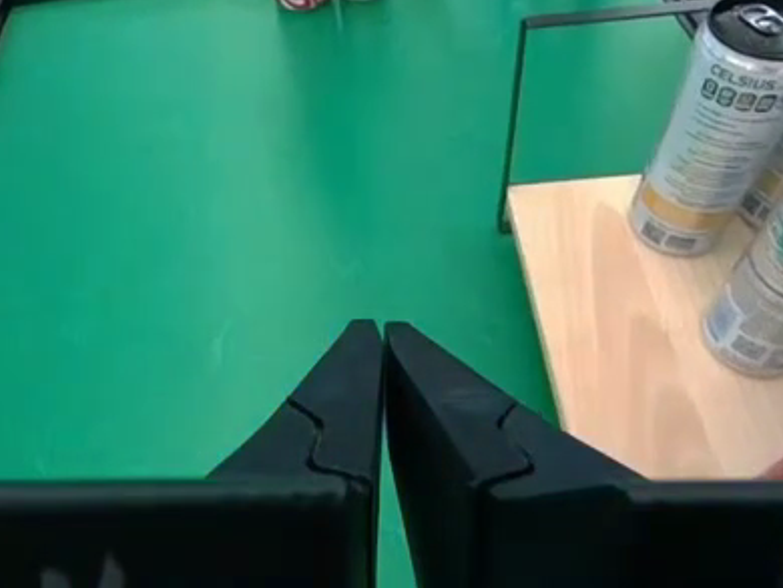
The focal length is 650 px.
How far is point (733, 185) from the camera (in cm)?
35.7
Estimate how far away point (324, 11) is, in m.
0.710
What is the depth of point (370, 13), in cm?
69.7
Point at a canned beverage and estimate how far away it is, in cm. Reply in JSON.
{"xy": [765, 31], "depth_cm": 30.3}
